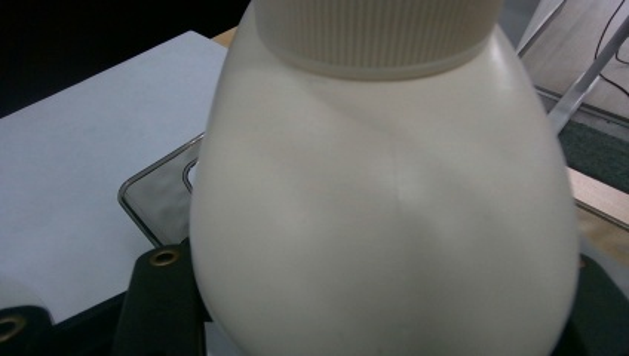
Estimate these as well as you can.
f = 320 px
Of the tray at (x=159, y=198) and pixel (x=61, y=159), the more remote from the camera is pixel (x=61, y=159).
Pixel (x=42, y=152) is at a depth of 0.30 metres.
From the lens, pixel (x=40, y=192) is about 0.27 metres away.
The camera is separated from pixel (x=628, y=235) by 0.21 metres.
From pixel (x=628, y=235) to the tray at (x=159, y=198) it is 0.30 metres.
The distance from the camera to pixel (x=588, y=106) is 1.25 metres.
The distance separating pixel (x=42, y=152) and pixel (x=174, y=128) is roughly 0.12 metres.
